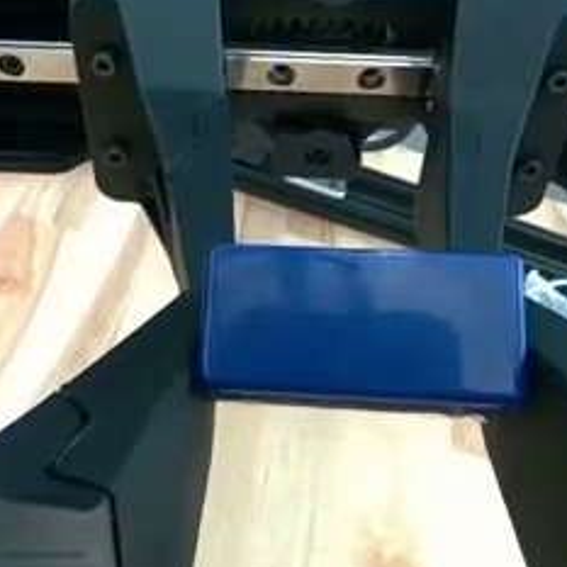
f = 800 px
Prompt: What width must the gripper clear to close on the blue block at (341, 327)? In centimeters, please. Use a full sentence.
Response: To grasp the blue block at (341, 327), the gripper must open about 1.8 centimetres.

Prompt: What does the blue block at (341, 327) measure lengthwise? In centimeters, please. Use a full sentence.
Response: The physical length of the blue block at (341, 327) comes to roughly 3.8 centimetres.

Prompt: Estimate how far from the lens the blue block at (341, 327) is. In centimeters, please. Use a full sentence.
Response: In this image, the depth of the blue block at (341, 327) is roughly 9.6 centimetres.

